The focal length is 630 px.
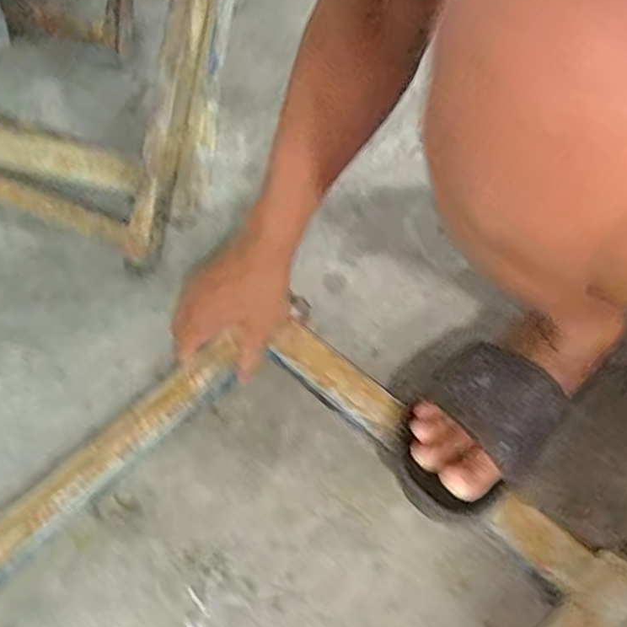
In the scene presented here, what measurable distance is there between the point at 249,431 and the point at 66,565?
177 millimetres

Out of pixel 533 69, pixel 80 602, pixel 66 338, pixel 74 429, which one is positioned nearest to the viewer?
pixel 533 69

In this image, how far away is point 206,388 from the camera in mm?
559

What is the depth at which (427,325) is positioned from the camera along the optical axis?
607 millimetres

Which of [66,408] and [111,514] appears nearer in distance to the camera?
[111,514]

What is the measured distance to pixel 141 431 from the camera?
0.54 m

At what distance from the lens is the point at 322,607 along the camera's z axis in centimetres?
46.8

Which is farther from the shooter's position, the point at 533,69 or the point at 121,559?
the point at 121,559

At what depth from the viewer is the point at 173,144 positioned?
630 millimetres

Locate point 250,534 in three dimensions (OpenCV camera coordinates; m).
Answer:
(-0.050, 0.181, 0.506)

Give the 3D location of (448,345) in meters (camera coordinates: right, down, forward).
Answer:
(0.127, 0.032, 0.584)

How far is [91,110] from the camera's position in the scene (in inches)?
37.61

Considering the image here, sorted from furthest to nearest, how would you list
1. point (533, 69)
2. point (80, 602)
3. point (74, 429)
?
point (74, 429), point (80, 602), point (533, 69)

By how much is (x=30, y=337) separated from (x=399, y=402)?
1.233ft

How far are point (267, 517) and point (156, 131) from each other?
0.38 metres

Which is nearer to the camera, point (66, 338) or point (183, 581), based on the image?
point (183, 581)

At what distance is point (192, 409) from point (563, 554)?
322 millimetres

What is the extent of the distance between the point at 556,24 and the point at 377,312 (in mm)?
463

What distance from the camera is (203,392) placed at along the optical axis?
1.829ft

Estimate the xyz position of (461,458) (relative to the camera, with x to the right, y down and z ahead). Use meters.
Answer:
(0.108, 0.107, 0.451)

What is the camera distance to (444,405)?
0.48 m

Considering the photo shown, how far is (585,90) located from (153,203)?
52.7 cm

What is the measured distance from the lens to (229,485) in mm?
531
